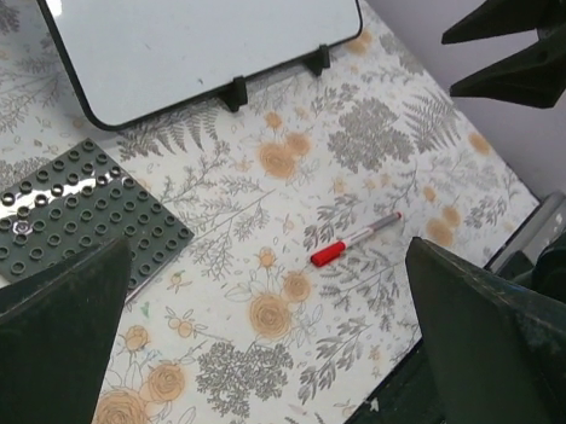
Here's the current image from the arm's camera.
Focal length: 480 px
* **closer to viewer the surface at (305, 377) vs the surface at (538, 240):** The surface at (305, 377).
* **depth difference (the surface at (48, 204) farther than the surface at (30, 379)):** 27.6 centimeters.
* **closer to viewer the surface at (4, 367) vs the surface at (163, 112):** The surface at (4, 367).
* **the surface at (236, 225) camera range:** 44.9 centimeters.
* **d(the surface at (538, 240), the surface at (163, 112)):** 53.3 centimeters.
